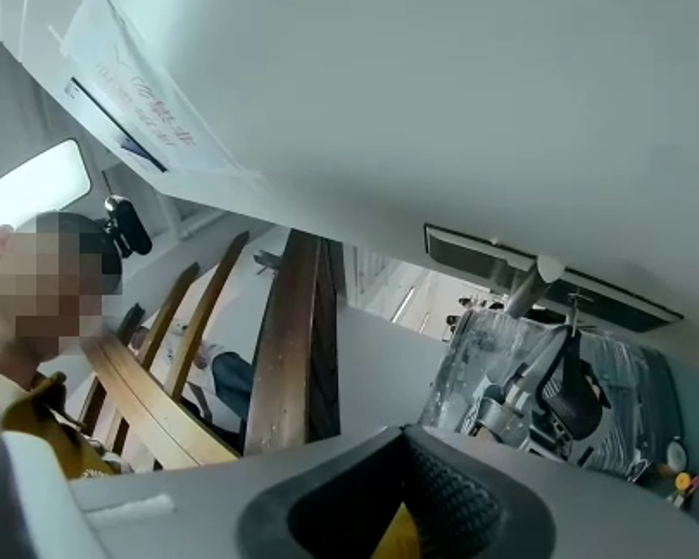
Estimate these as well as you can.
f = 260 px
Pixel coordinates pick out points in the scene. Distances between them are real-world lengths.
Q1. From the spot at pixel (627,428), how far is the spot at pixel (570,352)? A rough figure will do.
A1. About 33 inches apart.

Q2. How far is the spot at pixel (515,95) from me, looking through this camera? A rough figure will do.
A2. Looks like 4 inches.

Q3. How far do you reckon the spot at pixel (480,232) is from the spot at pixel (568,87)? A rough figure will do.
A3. They're about 6 inches apart.

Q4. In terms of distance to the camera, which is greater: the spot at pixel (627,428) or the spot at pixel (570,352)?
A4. It would be the spot at pixel (627,428).

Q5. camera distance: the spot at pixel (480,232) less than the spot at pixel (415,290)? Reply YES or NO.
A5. YES.

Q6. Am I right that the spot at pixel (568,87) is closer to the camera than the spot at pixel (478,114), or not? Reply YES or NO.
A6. YES.

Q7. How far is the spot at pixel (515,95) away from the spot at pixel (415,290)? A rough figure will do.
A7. Looks like 130 inches.

